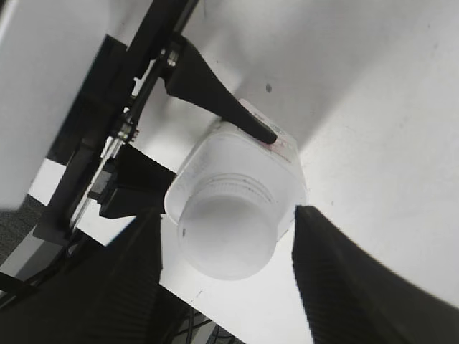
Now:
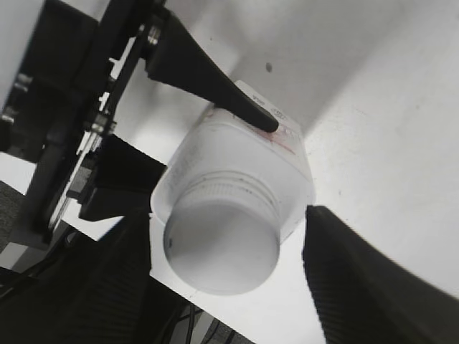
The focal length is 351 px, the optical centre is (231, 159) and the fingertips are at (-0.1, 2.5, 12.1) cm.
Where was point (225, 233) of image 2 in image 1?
[230, 224]
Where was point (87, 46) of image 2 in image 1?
[118, 66]
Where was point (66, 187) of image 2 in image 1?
[87, 189]
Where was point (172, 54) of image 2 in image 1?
[189, 73]
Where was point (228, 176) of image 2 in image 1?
[233, 177]
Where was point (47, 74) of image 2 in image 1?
[86, 89]
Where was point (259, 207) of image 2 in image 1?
[260, 203]
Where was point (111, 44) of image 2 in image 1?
[138, 65]
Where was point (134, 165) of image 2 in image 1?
[148, 171]
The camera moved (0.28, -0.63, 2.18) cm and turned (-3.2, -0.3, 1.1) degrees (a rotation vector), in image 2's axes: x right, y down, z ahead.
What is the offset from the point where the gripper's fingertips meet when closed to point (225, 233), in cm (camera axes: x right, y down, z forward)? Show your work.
Same point in image 1: (230, 224)
Lens distortion: small
Corrected for the turn = (230, 224) rotated by (3.2, 0.3, -1.1) degrees = (233, 204)
Disparity in y = 204 - 233 = -29 px
Pixels from centre = 204 - 159 = 45 px
Depth = (focal length * move down - pixels from centre * move ahead) / disparity = (351 * (-0.63) - 45 * 2.18) / (-29) = (-221.13 - 98.1) / (-29) = -319.23 / (-29) = 11.0 cm
Right of the camera = (x - centre x) * depth / focal length = (225 - 231) * 11.0 / 351 = -0.2 cm
Down from the camera = (y - centre y) * depth / focal length = (233 - 159) * 11.0 / 351 = 2.3 cm
From the fingertips = (right, down, depth) - fingertips = (-0.2, 2.3, 11.0) - (-0.1, 2.5, 12.1) = (-0.1, -0.2, -1.1) cm
Between the fingers? yes
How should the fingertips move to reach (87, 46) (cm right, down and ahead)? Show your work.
Same point in image 1: (118, 66)
Lens distortion: small
Corrected for the turn = (118, 66) rotated by (3.2, 0.3, -1.1) degrees = (116, 47)
Disparity in x = 116 - 87 = 29 px
Pixels from centre = 116 - 231 = -115 px
Depth = (focal length * move right - pixels from centre * move ahead) / disparity = (351 * 0.28 - (-115) * 2.18) / 29 = (98.28 - (-250.7)) / 29 = 348.98 / 29 = 12.0 cm
Right of the camera = (x - centre x) * depth / focal length = (87 - 231) * 12.0 / 351 = -4.9 cm
Down from the camera = (y - centre y) * depth / focal length = (46 - 159) * 12.0 / 351 = -3.9 cm
From the fingertips = (right, down, depth) - fingertips = (-4.9, -3.9, 12.0) - (-0.1, 2.5, 12.1) = (-4.8, -6.4, -0.1) cm
Between the fingers? no
